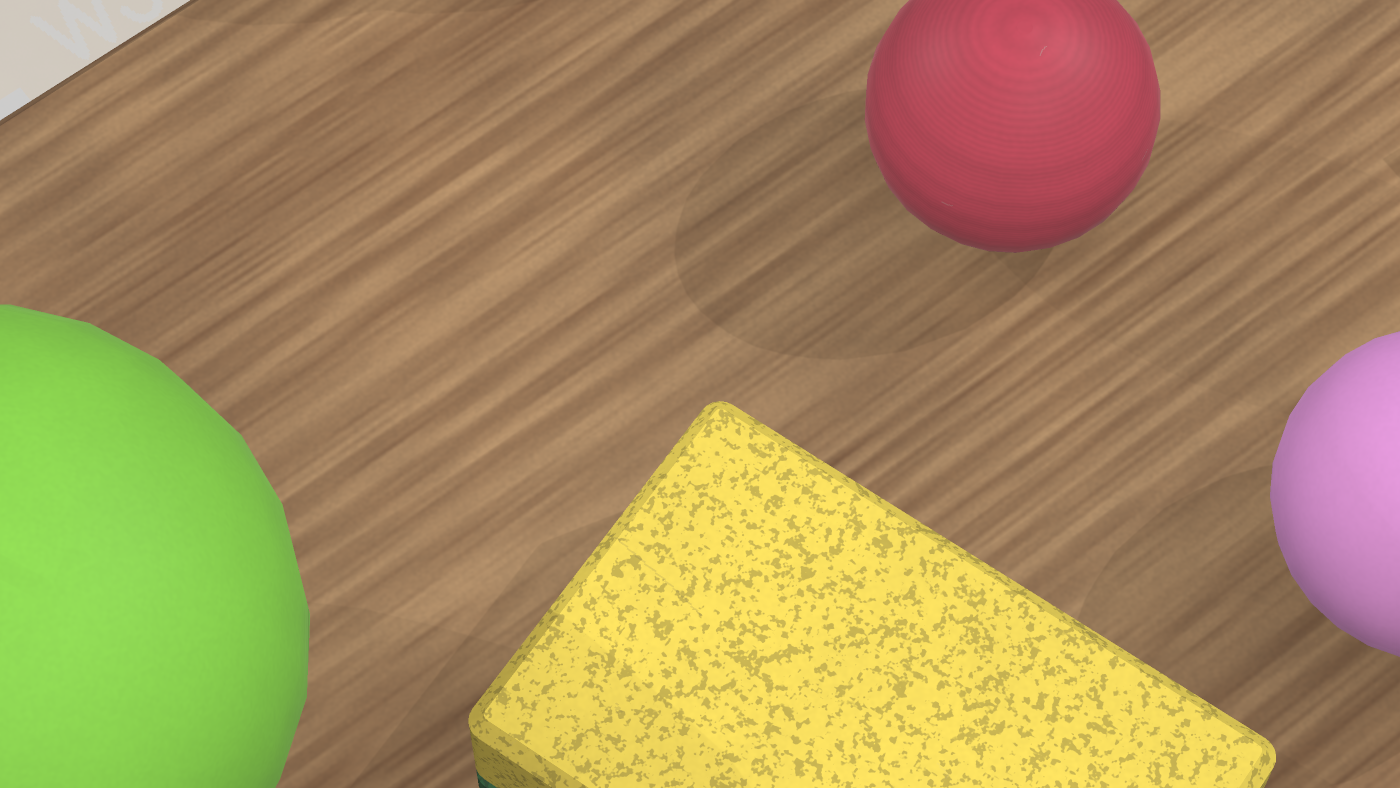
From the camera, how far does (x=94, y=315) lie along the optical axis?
1.568 ft

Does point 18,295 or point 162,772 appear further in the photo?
point 18,295

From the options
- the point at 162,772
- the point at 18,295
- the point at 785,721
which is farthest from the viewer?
the point at 18,295

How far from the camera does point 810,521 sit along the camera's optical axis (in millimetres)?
437

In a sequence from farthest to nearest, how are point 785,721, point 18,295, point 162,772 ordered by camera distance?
point 18,295 → point 785,721 → point 162,772

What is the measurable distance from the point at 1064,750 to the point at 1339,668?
2.01 inches

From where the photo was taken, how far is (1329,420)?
433 mm

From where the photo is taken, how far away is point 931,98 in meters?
0.454

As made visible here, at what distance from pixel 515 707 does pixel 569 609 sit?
0.014 metres

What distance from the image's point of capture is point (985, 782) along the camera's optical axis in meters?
0.422

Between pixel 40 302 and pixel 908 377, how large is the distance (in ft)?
0.393

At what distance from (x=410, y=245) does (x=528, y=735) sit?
0.087 metres

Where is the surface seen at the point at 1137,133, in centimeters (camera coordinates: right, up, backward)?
(5.8, 3.4, -45.8)

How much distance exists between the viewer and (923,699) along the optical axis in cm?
42.7

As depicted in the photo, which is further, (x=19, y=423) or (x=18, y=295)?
(x=18, y=295)

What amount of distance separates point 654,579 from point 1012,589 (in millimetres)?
45

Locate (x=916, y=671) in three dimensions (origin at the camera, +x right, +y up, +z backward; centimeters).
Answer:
(2.7, -3.4, -42.9)

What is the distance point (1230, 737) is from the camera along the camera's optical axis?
1.395 feet

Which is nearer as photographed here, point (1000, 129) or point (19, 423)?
point (19, 423)

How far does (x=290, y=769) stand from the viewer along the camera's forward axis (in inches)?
17.69

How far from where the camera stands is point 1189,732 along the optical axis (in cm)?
42.5

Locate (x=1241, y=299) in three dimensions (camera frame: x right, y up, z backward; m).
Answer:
(0.075, 0.013, -0.480)

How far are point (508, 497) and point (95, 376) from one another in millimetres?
81
